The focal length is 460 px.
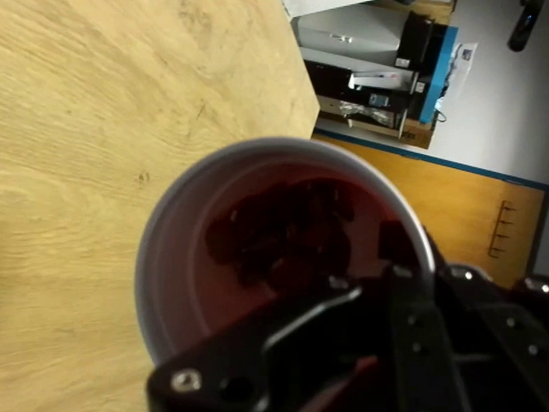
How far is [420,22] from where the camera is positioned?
3.060m

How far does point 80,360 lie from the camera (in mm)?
408

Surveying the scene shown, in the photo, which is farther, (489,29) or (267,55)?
(489,29)

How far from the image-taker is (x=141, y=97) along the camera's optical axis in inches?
15.31

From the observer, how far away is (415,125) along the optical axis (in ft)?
11.489

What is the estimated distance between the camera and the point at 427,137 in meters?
3.579

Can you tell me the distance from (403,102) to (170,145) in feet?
10.102

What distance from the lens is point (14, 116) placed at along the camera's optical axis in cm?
28.4

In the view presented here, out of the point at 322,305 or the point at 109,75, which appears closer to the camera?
the point at 322,305

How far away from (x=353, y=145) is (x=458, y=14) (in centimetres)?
140.5

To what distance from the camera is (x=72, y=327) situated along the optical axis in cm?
38.6

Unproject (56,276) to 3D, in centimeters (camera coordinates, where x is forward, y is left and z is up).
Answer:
(35.3, 15.9, -5.2)

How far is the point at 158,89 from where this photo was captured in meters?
0.409

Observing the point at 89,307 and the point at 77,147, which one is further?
the point at 89,307

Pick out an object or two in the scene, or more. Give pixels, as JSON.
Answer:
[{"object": "cup", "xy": [170, 285]}]

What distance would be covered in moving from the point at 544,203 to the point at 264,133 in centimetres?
364.3

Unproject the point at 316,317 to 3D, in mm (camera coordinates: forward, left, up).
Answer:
(109, -10, -26)

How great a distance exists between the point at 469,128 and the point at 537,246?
1105 mm
